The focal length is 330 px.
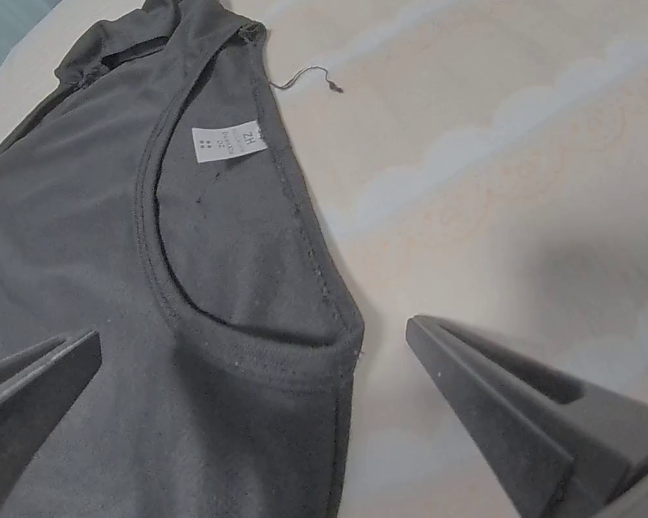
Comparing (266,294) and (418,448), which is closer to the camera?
(418,448)

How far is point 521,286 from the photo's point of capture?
0.299 ft

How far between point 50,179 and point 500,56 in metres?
0.291

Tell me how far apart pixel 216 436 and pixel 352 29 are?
0.179 m

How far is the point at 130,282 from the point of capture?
0.137 m

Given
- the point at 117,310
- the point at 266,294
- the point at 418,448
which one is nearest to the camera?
the point at 418,448

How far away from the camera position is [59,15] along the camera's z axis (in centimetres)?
57.9

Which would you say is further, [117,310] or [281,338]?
[117,310]

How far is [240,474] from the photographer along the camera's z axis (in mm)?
88

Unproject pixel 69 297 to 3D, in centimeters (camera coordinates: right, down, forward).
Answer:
(-13.0, 2.8, 14.7)

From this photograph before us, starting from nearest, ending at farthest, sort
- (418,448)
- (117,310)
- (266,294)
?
1. (418,448)
2. (266,294)
3. (117,310)

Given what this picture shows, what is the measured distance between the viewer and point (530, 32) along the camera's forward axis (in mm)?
108

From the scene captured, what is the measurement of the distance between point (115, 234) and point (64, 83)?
23.9 cm

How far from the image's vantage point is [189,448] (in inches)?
3.86

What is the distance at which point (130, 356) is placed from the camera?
0.407 ft

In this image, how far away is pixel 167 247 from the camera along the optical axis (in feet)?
0.453

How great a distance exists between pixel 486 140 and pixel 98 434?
17.9 cm

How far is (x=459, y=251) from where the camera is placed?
0.100 metres

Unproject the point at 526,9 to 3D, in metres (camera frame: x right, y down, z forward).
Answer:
(0.094, -0.097, 0.111)

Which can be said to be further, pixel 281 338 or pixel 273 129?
pixel 273 129

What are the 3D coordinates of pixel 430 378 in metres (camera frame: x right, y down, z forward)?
(0.029, 0.033, 0.093)

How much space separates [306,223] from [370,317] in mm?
38

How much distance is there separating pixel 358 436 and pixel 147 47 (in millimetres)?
278
